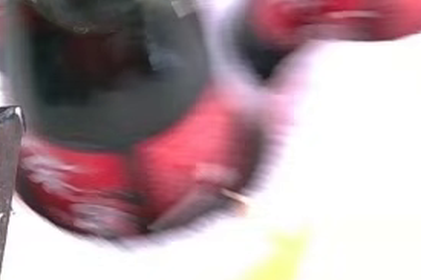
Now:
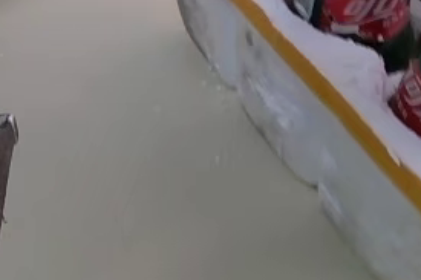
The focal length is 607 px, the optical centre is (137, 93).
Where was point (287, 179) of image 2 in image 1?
out of view
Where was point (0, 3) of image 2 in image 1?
out of view
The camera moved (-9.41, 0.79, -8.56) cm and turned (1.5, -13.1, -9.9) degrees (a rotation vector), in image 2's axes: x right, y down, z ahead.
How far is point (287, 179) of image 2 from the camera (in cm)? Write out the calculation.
Same point in image 1: out of view, so can't triangulate
Depth ~ 32.5 cm
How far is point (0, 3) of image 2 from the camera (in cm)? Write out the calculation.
Same point in image 1: out of view, so can't triangulate
Depth ~ 46.5 cm
